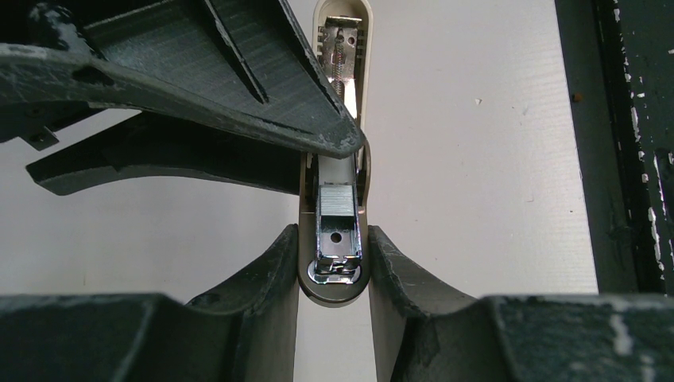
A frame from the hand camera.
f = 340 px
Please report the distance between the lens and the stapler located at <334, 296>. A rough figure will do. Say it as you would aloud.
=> Eight centimetres.
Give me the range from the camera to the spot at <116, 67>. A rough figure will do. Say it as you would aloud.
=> Nine centimetres.
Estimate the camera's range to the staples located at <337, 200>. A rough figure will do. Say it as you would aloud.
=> Twelve centimetres.
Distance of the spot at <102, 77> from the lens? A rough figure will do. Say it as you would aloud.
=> Nine centimetres.
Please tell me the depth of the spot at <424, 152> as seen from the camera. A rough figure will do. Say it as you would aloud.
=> Thirty-one centimetres.
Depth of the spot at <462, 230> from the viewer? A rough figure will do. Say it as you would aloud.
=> Thirty centimetres.
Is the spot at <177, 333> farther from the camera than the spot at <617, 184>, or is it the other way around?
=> The spot at <617, 184>.
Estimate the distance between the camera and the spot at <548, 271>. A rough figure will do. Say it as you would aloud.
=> Twenty-eight centimetres.
